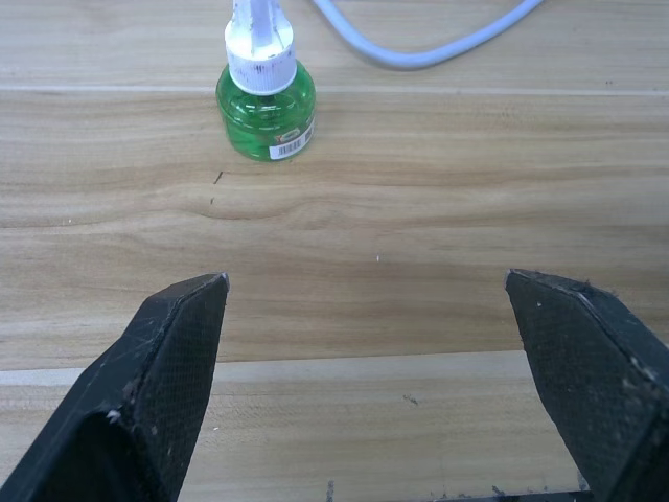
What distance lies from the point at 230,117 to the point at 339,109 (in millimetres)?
62

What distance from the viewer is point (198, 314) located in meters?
0.081

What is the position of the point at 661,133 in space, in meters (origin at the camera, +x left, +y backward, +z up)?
(-0.182, -0.223, 0.066)

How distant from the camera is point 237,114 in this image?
0.591 ft

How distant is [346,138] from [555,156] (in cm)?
11.0

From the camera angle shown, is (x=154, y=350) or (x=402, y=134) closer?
(x=154, y=350)

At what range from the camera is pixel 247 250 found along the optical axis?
189mm

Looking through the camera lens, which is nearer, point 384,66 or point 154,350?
point 154,350

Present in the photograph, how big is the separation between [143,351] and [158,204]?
14.6 centimetres

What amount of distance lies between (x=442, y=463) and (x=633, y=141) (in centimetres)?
19.6

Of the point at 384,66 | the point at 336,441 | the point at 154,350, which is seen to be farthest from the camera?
the point at 384,66

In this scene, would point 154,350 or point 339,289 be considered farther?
point 339,289

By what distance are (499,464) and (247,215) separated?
5.98 inches

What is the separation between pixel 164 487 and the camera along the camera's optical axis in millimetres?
65

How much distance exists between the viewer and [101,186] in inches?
7.72

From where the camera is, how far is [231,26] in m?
0.154

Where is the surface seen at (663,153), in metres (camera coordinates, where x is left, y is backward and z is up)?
(-0.179, -0.218, 0.054)

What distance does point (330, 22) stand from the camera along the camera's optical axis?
0.758 ft

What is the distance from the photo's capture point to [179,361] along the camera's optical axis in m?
0.070

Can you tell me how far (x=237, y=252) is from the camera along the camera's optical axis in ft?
0.620

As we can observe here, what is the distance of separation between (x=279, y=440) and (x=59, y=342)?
10.1cm

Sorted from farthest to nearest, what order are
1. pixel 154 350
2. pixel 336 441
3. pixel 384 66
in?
pixel 384 66 → pixel 336 441 → pixel 154 350

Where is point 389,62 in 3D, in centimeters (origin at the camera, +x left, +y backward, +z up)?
(-3.3, -22.6, 10.5)
